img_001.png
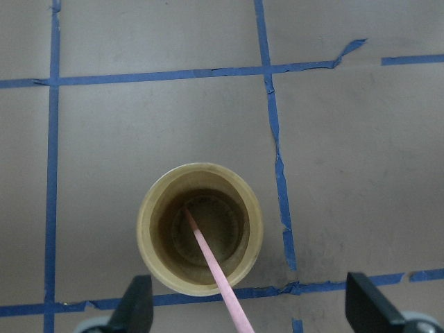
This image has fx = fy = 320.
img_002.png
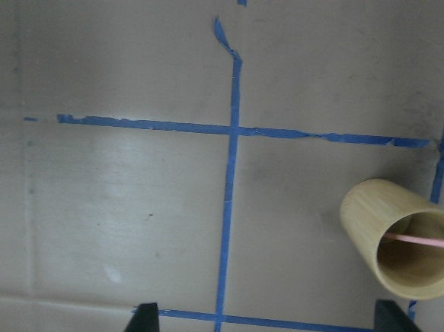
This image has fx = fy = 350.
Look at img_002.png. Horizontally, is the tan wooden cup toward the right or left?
right
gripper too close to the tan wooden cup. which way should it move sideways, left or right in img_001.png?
right
